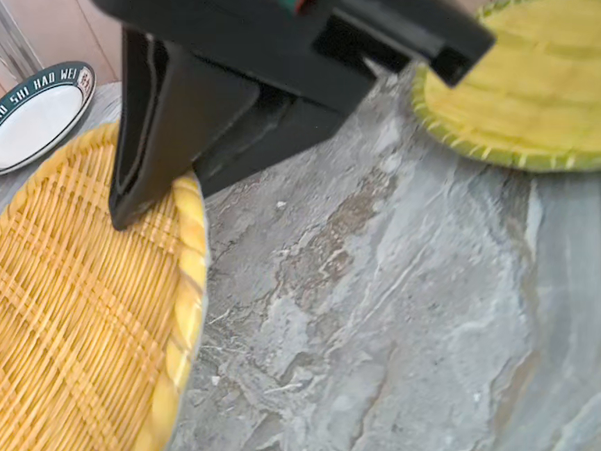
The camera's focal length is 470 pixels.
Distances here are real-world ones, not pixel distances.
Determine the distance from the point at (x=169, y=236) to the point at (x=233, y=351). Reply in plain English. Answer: Somewhere around 0.182 m.
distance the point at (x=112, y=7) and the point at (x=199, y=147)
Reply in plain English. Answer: About 0.045 m, straight-line.
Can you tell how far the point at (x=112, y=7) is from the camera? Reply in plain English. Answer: 0.086 m from the camera.
